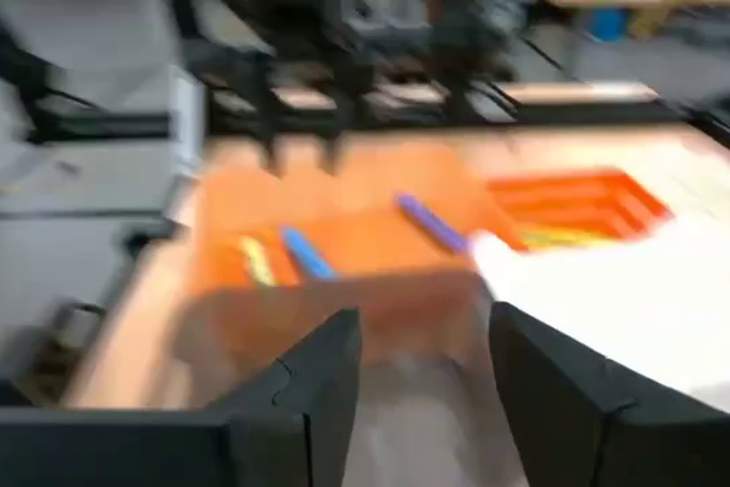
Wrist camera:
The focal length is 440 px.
Which way should a wrist camera swing, left or right, to re-center its view from the purple marker at column 450, row 238 to the blue marker at column 298, row 244?
=> left
If the purple marker at column 450, row 238 were moved to the opposite side of the gripper, would it then be to the left of the gripper from the camera's view?
=> yes
